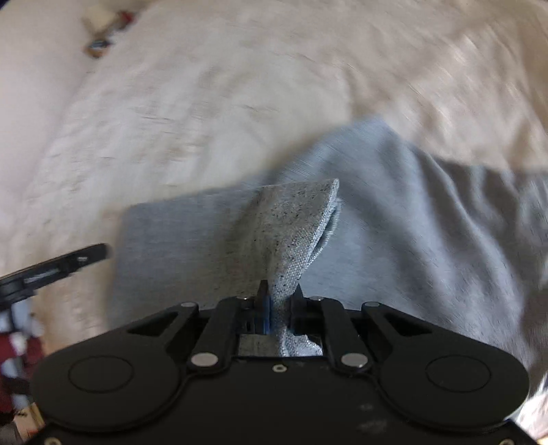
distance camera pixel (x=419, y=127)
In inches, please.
8.1 inches
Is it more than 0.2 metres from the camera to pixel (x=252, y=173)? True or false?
true
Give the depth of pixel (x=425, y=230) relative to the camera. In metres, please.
0.162 metres
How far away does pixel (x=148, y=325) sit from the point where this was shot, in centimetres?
7.1 centimetres
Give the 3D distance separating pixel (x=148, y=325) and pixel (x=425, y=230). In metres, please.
0.178 metres
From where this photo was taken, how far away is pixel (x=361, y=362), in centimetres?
5.4 centimetres
